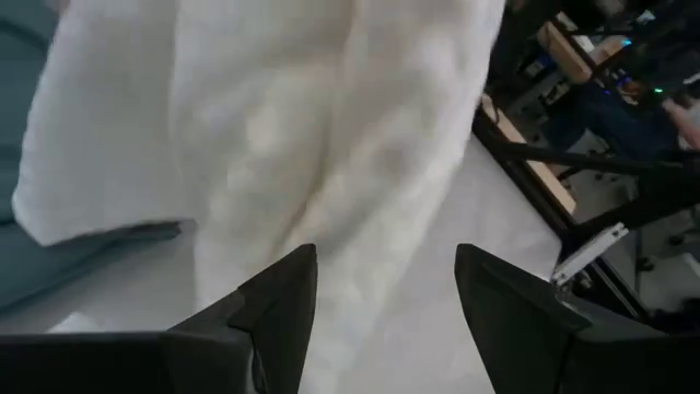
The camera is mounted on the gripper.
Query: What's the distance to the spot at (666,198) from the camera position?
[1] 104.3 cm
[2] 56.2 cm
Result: 2
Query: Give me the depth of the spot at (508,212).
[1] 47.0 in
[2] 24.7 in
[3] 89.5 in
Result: 2
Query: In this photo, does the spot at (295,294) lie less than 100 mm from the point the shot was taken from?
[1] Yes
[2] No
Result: 1
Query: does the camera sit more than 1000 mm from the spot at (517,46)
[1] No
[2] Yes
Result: 1
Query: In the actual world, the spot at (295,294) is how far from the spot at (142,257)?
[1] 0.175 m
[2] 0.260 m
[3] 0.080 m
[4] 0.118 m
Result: 2
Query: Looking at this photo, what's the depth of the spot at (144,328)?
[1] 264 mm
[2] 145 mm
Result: 1
